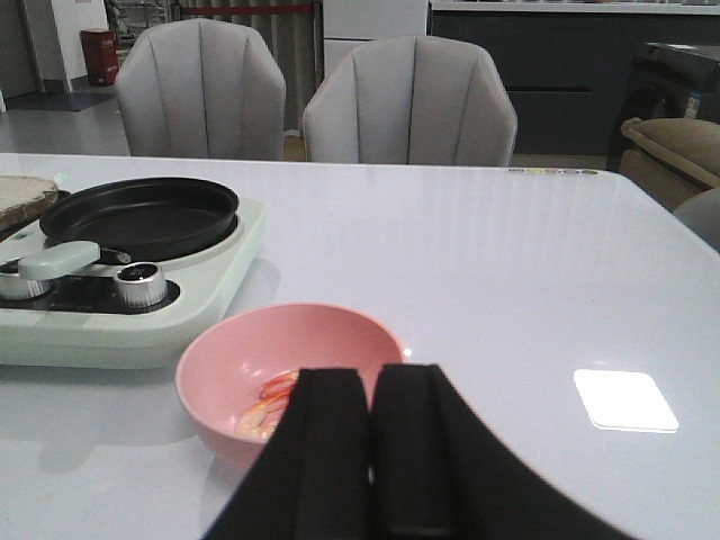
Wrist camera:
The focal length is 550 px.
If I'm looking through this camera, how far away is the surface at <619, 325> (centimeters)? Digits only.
47.6
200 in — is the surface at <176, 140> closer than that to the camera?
yep
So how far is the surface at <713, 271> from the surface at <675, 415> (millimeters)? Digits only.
263
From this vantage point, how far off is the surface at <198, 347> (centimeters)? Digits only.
34.2
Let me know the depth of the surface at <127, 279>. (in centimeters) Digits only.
37.7
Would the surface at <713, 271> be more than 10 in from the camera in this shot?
yep
